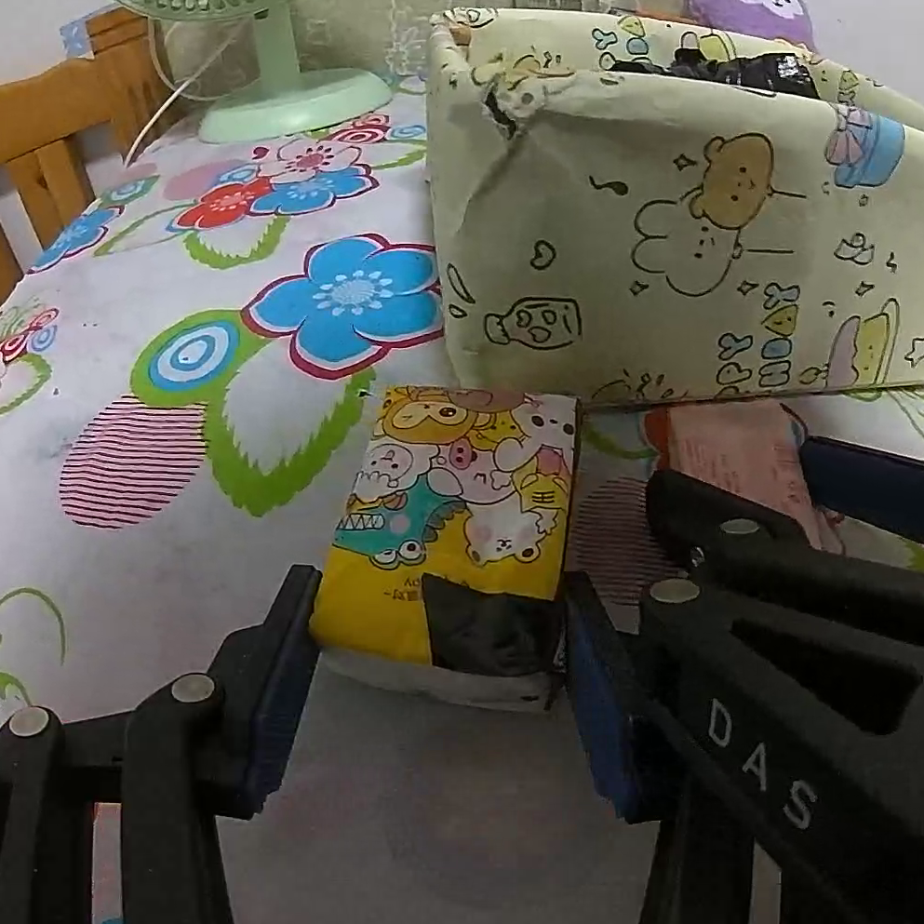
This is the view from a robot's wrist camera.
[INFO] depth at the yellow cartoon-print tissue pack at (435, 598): 104 mm
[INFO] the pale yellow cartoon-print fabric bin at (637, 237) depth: 116 mm
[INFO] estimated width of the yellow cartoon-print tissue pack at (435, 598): 45 mm
